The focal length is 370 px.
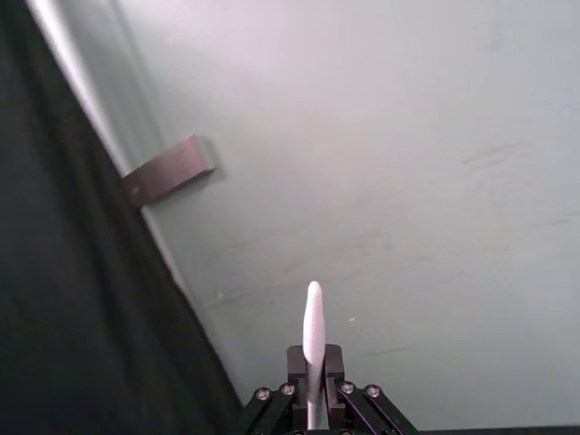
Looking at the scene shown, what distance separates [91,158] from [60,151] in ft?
0.226

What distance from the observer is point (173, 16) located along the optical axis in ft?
2.602

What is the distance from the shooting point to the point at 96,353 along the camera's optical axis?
85.3 cm

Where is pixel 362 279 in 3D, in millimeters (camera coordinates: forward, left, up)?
(779, -153, -133)

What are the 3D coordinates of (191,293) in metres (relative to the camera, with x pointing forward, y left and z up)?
(0.986, 0.265, -0.206)

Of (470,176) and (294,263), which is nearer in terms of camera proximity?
(470,176)

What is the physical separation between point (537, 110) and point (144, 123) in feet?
2.696

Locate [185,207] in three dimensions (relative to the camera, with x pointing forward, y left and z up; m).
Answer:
(0.920, 0.263, 0.026)

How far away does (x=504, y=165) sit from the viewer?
624 millimetres

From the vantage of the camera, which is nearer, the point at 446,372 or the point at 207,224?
the point at 446,372

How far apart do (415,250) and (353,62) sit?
1.230 ft

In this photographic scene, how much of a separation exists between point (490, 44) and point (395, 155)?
8.99 inches

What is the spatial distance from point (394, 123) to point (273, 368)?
0.661 metres

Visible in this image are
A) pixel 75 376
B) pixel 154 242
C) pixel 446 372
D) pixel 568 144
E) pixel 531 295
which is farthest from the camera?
pixel 154 242

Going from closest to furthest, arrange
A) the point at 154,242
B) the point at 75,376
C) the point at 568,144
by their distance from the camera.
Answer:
the point at 568,144
the point at 75,376
the point at 154,242

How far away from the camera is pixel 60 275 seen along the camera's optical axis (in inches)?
32.71

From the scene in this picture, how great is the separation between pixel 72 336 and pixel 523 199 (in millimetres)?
969

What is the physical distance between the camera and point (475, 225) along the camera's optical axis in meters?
0.665

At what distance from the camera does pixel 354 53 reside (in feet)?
2.205

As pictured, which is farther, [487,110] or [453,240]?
[453,240]

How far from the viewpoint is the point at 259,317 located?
0.913 meters

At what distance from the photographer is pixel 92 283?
2.851 ft

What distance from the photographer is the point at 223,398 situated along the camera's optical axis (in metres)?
0.955
